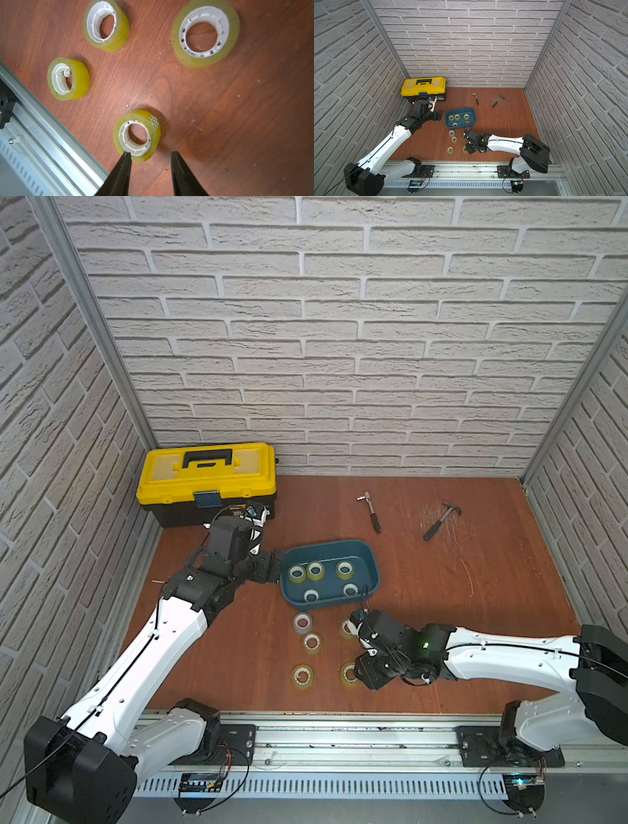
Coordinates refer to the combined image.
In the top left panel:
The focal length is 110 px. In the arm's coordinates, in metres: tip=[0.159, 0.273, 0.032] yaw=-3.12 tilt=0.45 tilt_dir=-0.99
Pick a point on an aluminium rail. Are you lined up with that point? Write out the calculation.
Aluminium rail: at (42, 118)
Where the gripper would land: (156, 152)
Gap right in the picture ≈ -0.185 m
Gap up in the picture ≈ 0.012 m
Picture right, in the arm's axes = (cos(yaw), sin(yaw)) = (cos(-3.12), sin(-3.12)) = (-1.000, -0.022)
Picture up, in the arm's axes = (-sin(yaw), cos(yaw)) = (0.022, -1.000)
Move = gap right * picture right + gap up * picture up = -0.185 * (-1.000, -0.022) + 0.012 * (0.022, -1.000) = (0.185, -0.008) m
Goal = tip + move = (0.159, 0.273) + (0.185, -0.008) = (0.344, 0.265) m
Length of the move = sqrt(0.185^2 + (-0.008)^2) = 0.185 m
Lined up (within 0.02 m)? 0.185 >= 0.02, so no
